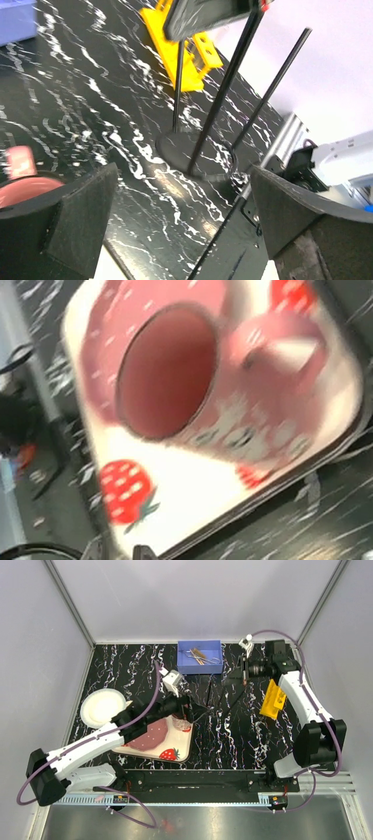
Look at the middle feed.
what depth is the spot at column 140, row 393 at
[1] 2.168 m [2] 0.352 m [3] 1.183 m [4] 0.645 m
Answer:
2
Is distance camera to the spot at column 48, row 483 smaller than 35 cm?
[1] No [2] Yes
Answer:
1
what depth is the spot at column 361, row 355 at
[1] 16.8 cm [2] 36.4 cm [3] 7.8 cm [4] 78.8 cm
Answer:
2
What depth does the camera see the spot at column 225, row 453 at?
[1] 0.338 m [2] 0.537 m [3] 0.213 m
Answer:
1
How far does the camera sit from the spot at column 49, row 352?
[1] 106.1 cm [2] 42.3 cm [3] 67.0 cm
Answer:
3
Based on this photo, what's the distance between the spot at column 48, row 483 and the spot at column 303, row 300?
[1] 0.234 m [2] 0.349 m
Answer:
2
